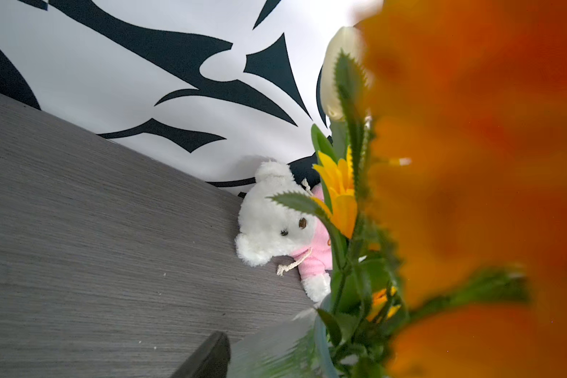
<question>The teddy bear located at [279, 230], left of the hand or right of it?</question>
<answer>That's left.</answer>
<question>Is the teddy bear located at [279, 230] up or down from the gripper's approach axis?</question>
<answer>Move down.</answer>
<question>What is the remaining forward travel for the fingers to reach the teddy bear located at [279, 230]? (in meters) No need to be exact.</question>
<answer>0.24 meters more.</answer>
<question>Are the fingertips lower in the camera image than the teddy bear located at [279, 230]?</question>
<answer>Yes.</answer>
